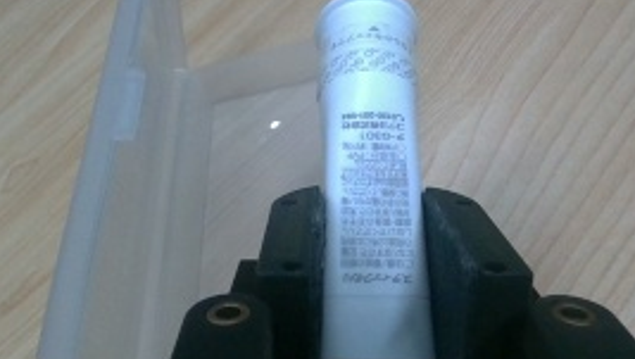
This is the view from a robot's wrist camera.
Quick sanity check: point x=479, y=165 more than 0.08 metres out from the camera? (Y/N)
=> Y
How far does point x=84, y=86 lie from the point of view of this shot?
=> 0.260 metres
Compared with point x=288, y=115, is point x=381, y=248 closer to the camera? (Y/N)
=> Y
quick check: point x=120, y=129 or point x=398, y=15 closer to cam?
=> point x=120, y=129
Let me know the depth of point x=503, y=227.
=> 0.162 metres
